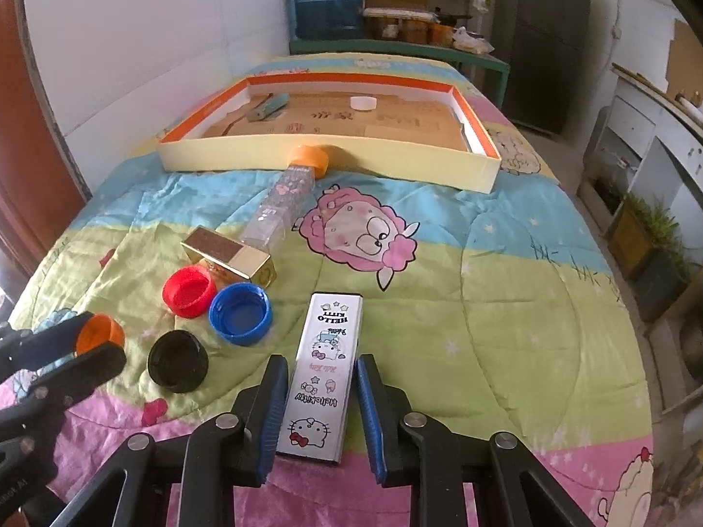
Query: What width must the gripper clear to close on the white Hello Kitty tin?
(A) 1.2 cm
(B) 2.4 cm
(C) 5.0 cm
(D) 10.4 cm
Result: B
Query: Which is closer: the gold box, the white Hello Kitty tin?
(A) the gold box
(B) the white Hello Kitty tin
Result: B
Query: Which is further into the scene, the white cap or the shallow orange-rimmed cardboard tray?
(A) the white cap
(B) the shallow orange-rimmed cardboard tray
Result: A
